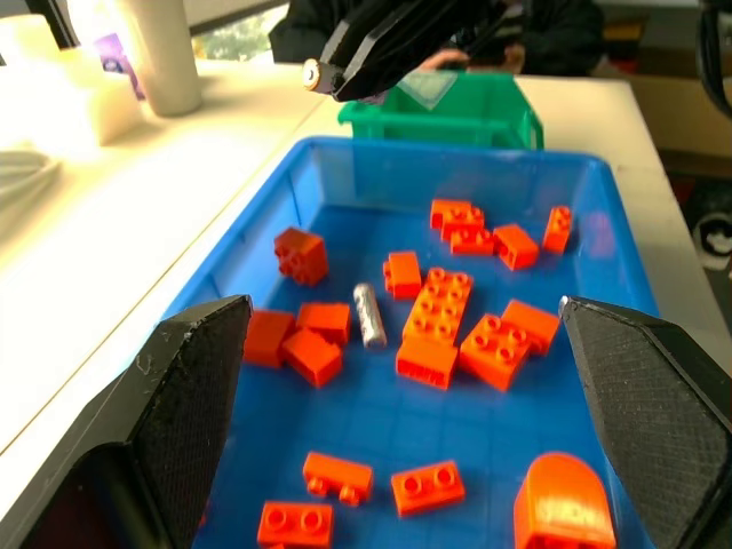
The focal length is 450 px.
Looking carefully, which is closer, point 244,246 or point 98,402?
point 98,402

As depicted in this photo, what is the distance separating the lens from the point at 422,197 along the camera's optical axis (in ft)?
1.188

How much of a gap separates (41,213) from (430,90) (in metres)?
0.379

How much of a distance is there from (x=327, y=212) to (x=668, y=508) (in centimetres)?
33.1

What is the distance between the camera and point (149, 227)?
380 millimetres

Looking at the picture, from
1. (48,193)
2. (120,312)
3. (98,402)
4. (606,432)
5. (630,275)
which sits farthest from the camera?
(48,193)

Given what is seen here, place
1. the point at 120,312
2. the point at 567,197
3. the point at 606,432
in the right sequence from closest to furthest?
the point at 606,432 < the point at 120,312 < the point at 567,197

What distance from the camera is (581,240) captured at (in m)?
0.313

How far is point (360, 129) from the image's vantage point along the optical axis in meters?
0.363

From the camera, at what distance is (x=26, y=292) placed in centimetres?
32.2

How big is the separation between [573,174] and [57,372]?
36.8 centimetres

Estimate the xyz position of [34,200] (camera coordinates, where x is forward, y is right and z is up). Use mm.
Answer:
(421, -314, 74)

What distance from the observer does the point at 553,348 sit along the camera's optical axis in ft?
0.850

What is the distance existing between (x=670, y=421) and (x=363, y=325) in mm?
206

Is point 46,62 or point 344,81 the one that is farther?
point 46,62

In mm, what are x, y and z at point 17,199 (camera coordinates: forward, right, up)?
(414, -325, 74)

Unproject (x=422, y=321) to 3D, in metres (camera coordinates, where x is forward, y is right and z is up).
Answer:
(0.263, 0.033, -0.025)

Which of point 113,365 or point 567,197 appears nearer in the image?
point 113,365

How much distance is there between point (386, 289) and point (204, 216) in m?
0.184

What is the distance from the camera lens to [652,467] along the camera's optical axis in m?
0.069

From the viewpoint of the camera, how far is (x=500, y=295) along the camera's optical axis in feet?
0.963

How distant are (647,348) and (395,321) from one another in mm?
211

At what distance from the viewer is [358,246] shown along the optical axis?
0.338 meters
